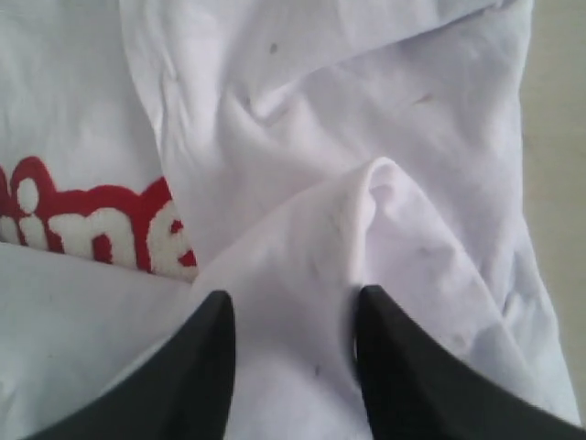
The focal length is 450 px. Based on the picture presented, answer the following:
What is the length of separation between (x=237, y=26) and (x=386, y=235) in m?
0.099

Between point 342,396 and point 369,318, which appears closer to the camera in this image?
point 369,318

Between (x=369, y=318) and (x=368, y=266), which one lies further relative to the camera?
(x=368, y=266)

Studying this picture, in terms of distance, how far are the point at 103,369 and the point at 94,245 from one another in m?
0.061

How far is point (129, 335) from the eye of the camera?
0.219 metres

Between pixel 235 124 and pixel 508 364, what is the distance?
0.131 meters

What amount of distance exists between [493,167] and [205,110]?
11.2 centimetres

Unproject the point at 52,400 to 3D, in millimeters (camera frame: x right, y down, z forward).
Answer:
(-124, 103, 236)

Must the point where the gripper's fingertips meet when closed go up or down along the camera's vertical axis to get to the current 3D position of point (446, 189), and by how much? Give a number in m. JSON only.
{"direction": "up", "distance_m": 0.036}

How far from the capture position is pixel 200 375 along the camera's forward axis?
84mm

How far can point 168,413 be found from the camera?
0.211 ft

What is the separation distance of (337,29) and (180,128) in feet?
0.252

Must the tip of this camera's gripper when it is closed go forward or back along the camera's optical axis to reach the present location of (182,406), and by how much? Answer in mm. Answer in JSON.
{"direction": "back", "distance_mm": 49}

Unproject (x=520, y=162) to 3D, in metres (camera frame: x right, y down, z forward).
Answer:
(0.074, -0.012, 0.147)

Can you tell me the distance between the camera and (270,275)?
14.6 cm

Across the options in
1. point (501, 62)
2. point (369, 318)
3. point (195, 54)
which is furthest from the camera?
point (195, 54)

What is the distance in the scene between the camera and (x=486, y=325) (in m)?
0.147

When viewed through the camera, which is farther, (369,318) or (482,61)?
(482,61)

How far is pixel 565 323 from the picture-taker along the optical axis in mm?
150

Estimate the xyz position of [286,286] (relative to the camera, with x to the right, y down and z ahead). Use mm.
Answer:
(-2, 27, 143)

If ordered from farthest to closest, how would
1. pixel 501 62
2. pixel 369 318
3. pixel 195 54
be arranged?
pixel 195 54
pixel 501 62
pixel 369 318

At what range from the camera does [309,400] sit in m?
0.152

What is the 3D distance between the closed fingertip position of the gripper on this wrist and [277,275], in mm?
26

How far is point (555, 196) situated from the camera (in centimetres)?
14.9

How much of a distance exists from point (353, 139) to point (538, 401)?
4.11 inches

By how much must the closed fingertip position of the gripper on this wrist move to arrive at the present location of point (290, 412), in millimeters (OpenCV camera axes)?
(0, 39, 32)

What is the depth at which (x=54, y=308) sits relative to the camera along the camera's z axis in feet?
0.774
